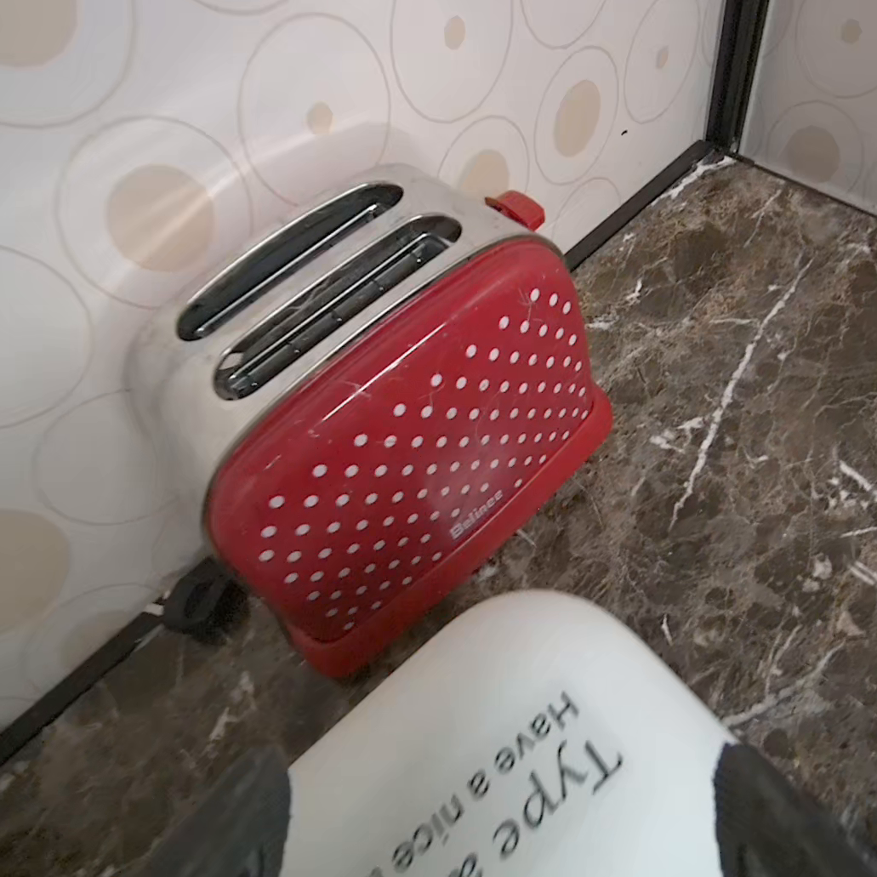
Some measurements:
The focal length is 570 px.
gripper axis vs the toaster located at [372, 402]: inside 5 centimeters? Write 1 for yes and 0 for no.
0
Distance from the jaw tips to the toaster located at [372, 402] along the approach axis?
Around 19.5 centimeters forward.
